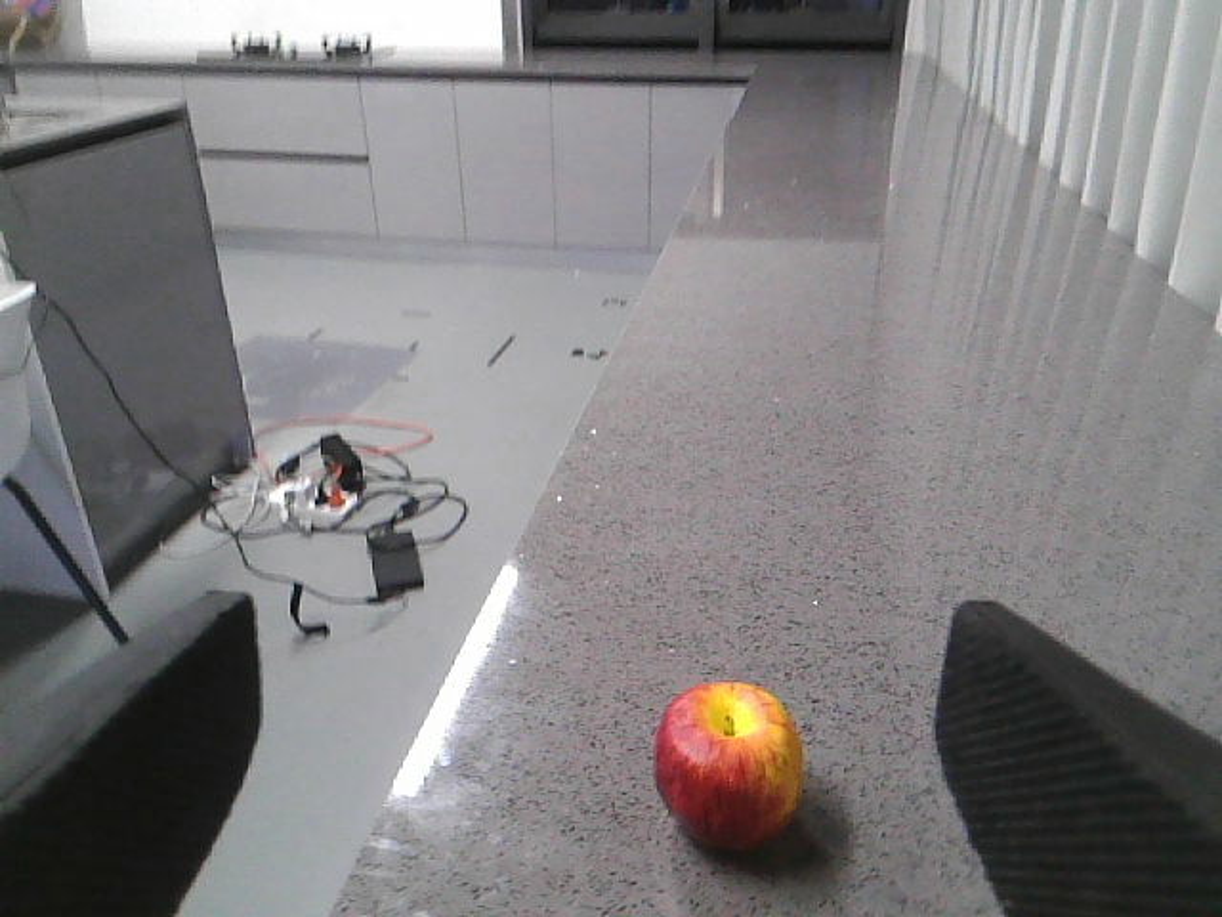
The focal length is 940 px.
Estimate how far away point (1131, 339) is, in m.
1.050
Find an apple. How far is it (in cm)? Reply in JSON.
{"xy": [728, 761], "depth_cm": 42.8}
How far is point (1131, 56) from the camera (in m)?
1.462
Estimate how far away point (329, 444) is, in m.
2.507
